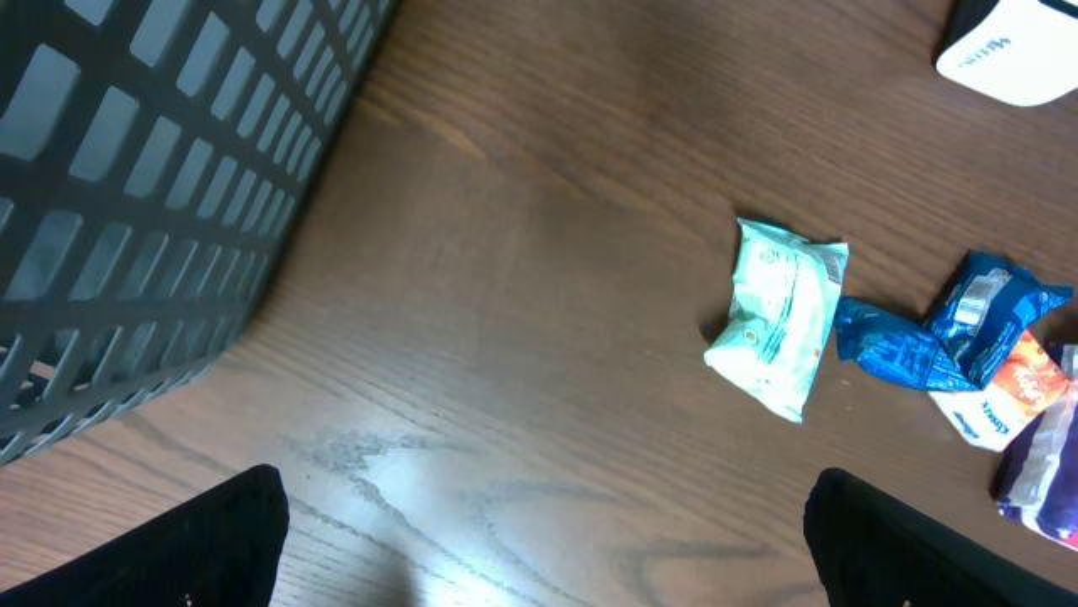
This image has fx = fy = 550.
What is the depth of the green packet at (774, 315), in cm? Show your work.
Real span ~ 11.3 cm
Edges: (754, 394), (795, 234)
Span in pixels = sqrt((795 - 754)**2 + (394 - 234)**2) = 165 px
Depth = focal length * real span / span in pixels = 550 * 11.3 / 165 = 37.7 cm
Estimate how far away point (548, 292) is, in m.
0.369
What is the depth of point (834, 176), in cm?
38.7
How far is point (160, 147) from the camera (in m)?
0.179
